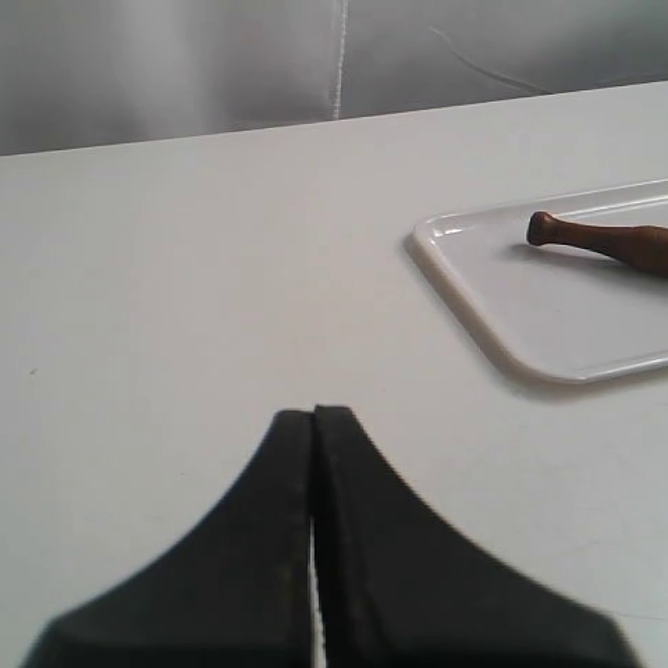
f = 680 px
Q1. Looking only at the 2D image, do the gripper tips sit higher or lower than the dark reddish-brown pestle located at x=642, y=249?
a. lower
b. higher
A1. a

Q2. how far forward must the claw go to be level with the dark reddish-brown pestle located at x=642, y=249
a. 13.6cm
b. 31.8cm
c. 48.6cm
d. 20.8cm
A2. b

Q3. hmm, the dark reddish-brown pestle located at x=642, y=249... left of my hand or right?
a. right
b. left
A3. a

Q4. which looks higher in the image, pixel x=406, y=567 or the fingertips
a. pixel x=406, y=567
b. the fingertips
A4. b

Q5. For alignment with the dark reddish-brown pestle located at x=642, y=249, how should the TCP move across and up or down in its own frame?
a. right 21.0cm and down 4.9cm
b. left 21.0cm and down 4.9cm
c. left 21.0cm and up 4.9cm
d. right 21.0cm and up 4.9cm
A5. a

